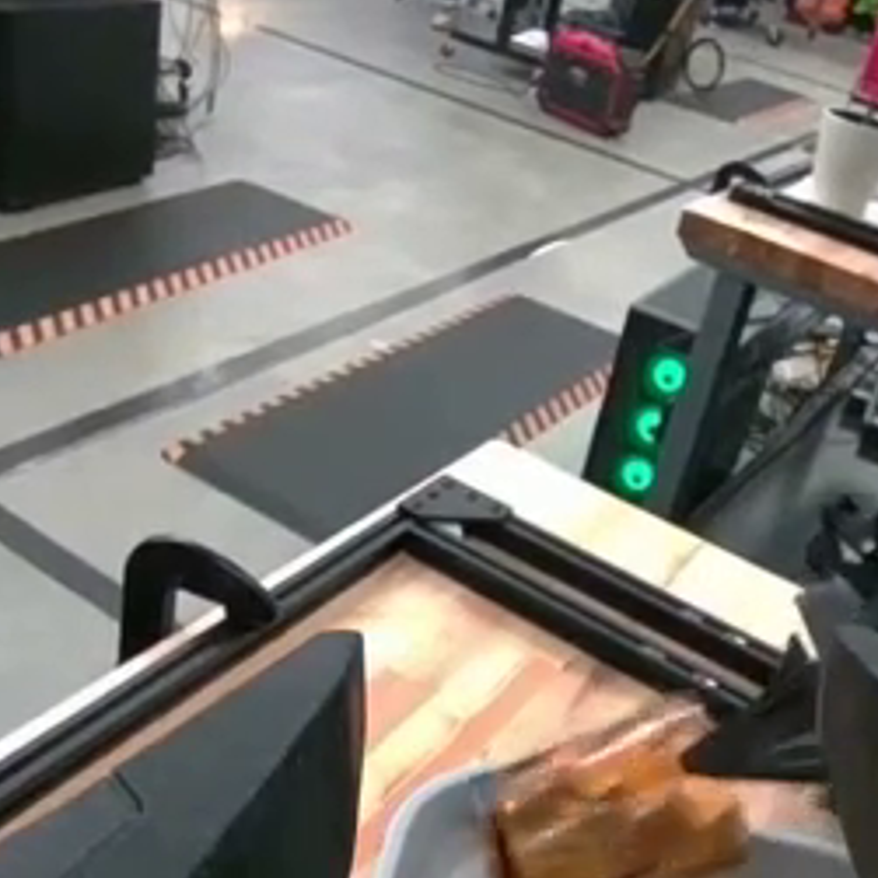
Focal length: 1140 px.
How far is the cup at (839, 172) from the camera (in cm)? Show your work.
True span ~ 15.7 cm
Edges: (822, 205), (870, 116)
Span in the image = sqrt((870 - 822)**2 + (205 - 116)**2) = 101 px
Distance = focal length * true span / span in the image = 1140 * 15.7 / 101 = 177.2 cm
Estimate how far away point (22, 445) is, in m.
2.37
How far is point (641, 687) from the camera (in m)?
0.72
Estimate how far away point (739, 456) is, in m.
2.72
